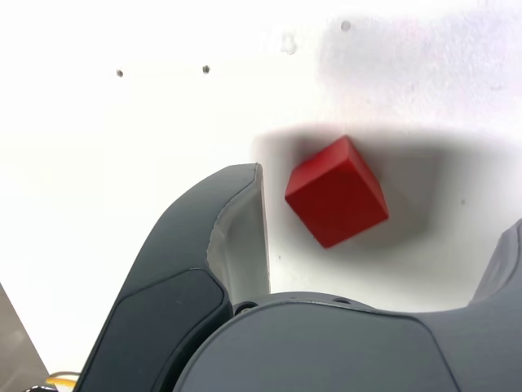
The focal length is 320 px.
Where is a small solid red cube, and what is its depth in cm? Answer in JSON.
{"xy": [334, 192], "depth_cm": 16.0}
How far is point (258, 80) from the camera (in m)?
0.18
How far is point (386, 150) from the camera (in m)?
0.18
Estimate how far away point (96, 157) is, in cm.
23.2
